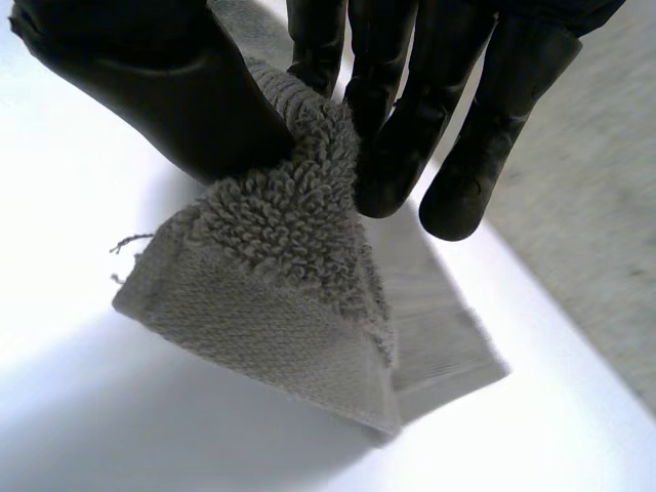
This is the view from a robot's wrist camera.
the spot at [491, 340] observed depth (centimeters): 39.6
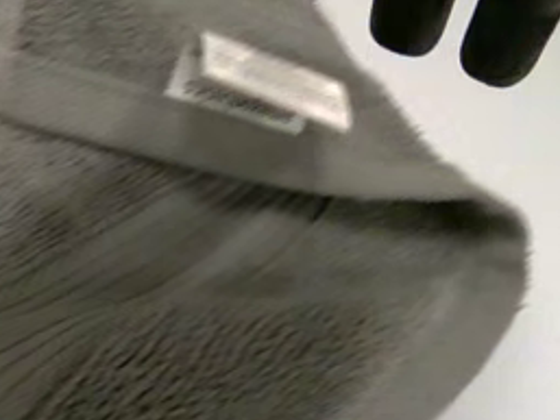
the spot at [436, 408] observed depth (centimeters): 24.1
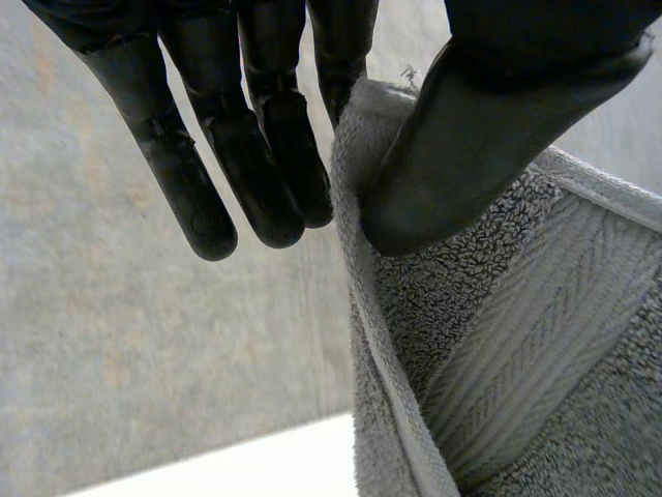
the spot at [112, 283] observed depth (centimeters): 58.1
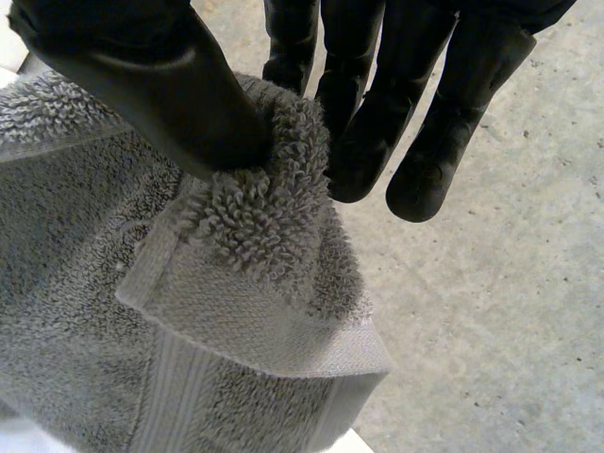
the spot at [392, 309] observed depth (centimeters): 68.0
